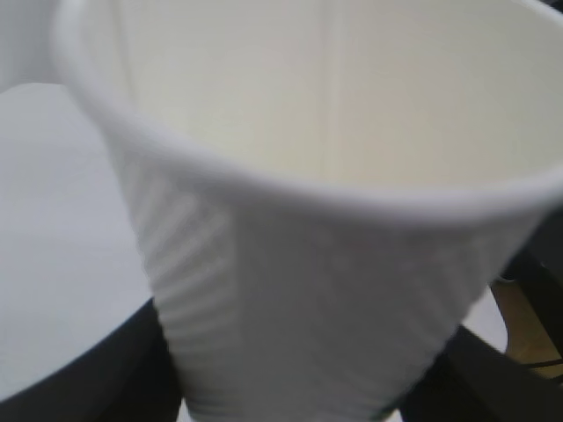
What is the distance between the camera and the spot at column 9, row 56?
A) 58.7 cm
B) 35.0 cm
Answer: A
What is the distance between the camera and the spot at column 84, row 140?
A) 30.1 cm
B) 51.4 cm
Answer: B
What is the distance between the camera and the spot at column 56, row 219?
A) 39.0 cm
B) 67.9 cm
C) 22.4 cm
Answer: A
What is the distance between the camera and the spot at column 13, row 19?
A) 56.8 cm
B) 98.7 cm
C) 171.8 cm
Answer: A
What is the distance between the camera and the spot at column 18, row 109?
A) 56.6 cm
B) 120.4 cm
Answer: A
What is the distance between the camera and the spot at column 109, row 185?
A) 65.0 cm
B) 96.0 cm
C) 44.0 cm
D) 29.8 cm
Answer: C
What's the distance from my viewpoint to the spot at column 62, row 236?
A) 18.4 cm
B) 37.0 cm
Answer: B
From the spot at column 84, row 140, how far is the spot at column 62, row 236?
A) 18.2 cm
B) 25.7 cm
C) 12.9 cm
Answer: A
